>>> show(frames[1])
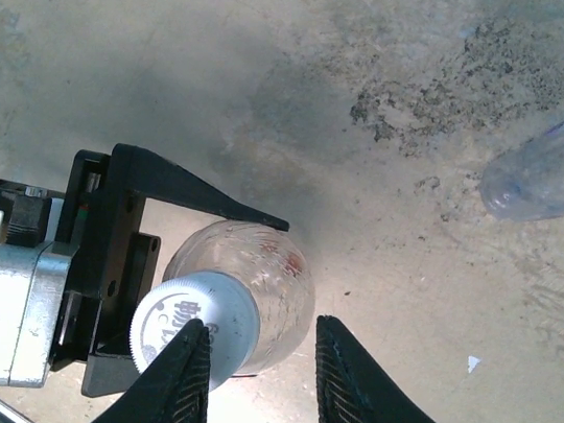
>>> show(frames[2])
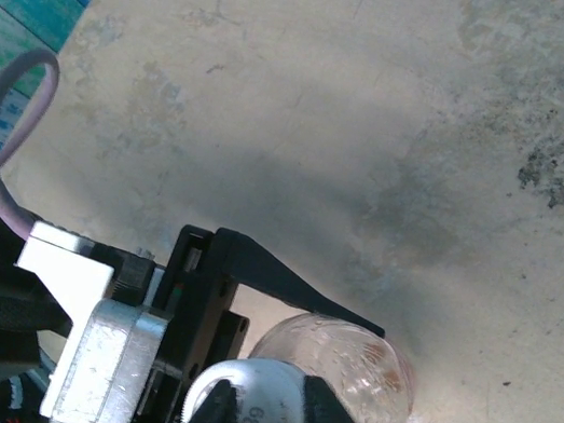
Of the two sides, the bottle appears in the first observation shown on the right.
